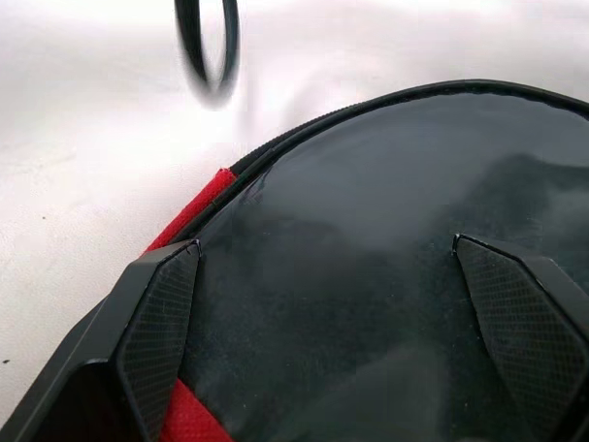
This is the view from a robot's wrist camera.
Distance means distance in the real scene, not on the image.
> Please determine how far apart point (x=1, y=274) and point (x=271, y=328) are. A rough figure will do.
0.08 m
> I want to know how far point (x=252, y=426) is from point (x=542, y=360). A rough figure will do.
0.06 m
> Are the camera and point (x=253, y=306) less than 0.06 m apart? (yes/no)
No
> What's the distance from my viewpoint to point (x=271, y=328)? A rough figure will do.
0.09 m
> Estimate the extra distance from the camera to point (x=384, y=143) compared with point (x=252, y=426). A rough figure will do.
0.04 m
